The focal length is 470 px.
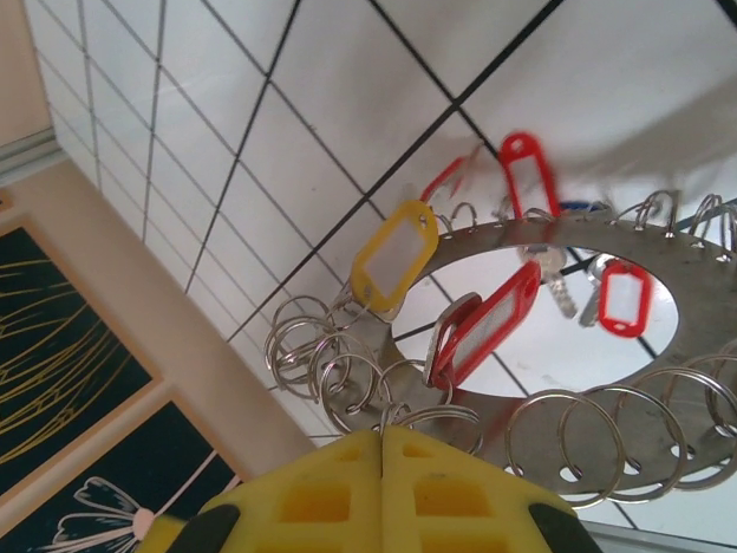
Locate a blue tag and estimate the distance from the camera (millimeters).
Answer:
(584, 207), 211 millimeters

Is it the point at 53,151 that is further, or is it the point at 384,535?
the point at 53,151

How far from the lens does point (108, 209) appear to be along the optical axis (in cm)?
76.4

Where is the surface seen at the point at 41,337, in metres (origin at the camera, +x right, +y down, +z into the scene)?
(-0.478, 0.089, 0.678)

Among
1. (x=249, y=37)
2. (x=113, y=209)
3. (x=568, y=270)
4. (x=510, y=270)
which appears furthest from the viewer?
(x=113, y=209)

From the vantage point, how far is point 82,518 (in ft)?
2.084

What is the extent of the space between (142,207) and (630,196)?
0.601 metres

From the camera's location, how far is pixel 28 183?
2.401 feet

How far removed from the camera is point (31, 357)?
0.666 m

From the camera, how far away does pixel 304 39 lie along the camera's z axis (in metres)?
0.264

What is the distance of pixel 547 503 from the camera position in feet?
0.203

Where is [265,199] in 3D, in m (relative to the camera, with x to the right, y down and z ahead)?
(-0.088, -0.066, 0.397)

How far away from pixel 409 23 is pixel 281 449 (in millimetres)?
704

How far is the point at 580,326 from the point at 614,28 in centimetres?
14.8

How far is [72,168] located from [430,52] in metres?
0.755

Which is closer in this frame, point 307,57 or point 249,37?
point 307,57

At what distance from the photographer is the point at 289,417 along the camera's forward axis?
2.585 ft

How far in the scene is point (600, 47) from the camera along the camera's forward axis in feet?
0.560
